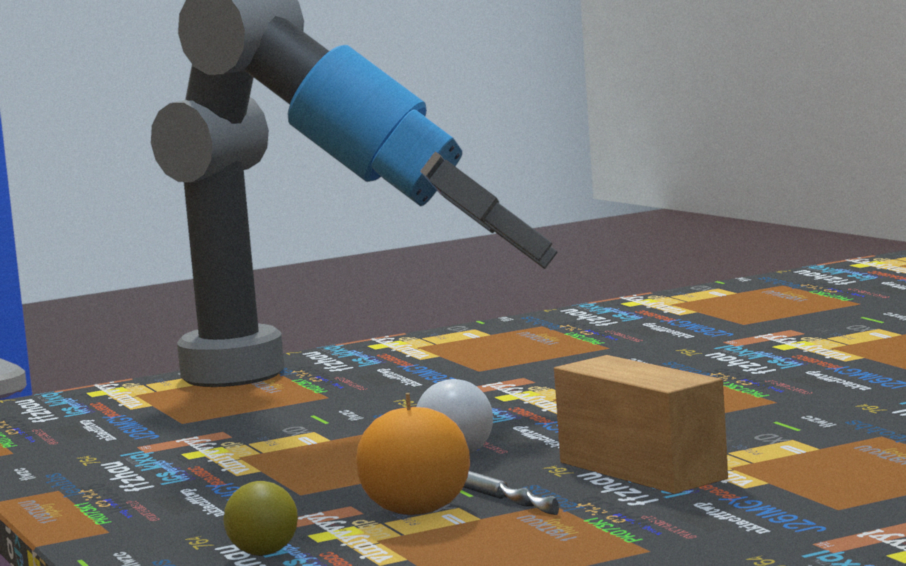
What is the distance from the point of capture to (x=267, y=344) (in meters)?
1.730

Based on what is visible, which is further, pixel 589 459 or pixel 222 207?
pixel 222 207

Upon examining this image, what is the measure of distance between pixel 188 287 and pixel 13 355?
1951 millimetres

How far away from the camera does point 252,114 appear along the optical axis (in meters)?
1.725

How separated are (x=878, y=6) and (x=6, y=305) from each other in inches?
107.24

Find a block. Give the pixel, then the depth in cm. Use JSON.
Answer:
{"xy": [642, 423], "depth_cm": 134.9}

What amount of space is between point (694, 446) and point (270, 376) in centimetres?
49.1

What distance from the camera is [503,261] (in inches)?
236.31

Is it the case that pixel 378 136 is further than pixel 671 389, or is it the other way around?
pixel 378 136

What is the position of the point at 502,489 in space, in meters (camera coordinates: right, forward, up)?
(0.030, 1.345, -0.126)

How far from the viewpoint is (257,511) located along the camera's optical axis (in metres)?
1.254

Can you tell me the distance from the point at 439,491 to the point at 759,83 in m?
5.056

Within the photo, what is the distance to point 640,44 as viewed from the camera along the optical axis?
668.8 cm

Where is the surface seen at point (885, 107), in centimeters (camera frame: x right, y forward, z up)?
(113.8, 582.0, 46.3)

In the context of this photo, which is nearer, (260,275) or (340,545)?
(340,545)

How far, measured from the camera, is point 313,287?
5826mm

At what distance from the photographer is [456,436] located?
1320mm

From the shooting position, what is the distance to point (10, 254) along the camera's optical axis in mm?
3999
